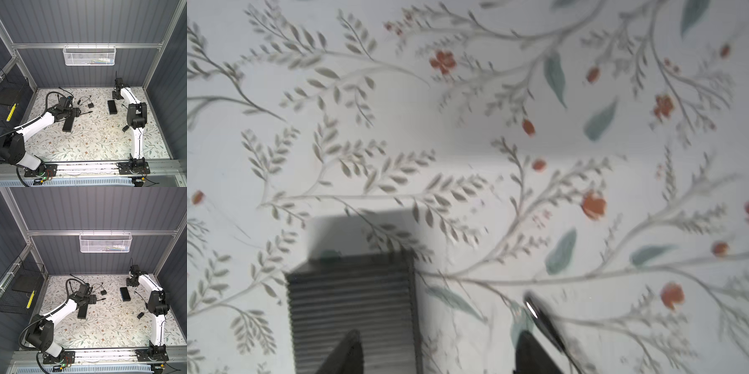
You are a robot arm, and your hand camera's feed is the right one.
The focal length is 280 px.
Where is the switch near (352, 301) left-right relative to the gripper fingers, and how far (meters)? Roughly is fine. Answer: Roughly 0.04 m left.
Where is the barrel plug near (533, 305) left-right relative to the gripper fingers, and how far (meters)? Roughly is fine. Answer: Roughly 0.06 m right.
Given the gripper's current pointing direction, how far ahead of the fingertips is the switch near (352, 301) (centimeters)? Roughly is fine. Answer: About 5 cm, forward only.
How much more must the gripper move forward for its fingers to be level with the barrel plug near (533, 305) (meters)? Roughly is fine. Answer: Close to 0.06 m.
